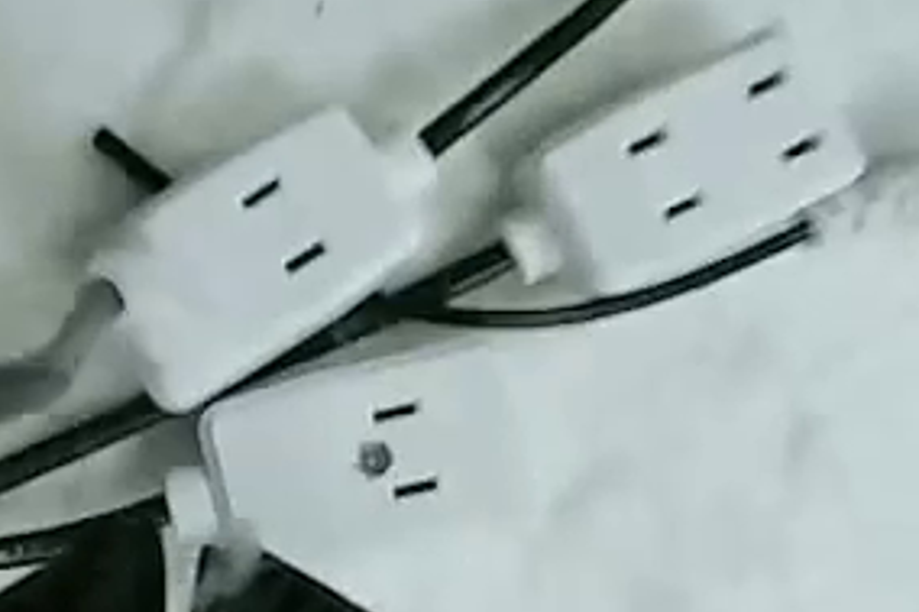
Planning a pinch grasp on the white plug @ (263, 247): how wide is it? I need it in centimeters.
3.1 cm.
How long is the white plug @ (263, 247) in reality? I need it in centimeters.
5.9 cm.
